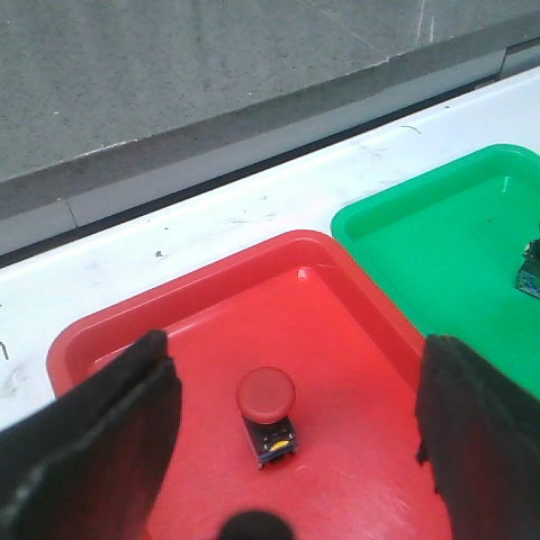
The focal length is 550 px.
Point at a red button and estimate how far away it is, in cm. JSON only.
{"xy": [266, 390], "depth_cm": 35.4}
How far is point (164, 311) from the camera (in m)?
0.47
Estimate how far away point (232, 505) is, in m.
0.38
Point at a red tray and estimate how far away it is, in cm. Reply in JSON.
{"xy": [288, 304], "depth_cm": 49.8}
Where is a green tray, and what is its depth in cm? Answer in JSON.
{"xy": [441, 239], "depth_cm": 55.7}
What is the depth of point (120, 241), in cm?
55.7
